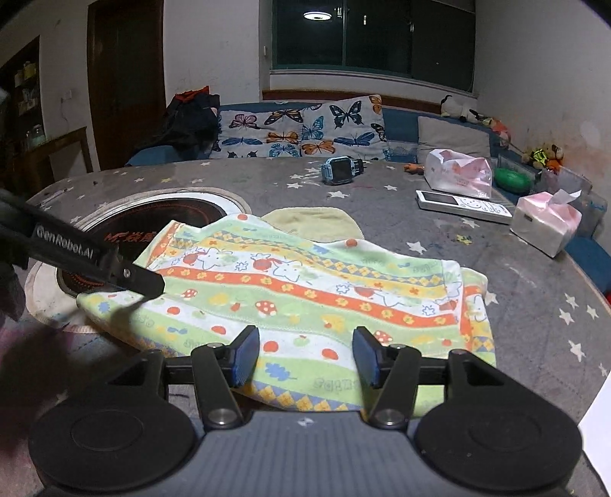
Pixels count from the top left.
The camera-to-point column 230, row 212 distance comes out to 0.4 meters.
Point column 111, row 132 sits 2.0 meters from the camera.
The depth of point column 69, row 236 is 0.1 meters.
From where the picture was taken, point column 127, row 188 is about 0.5 meters away.
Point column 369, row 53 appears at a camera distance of 2.1 meters.
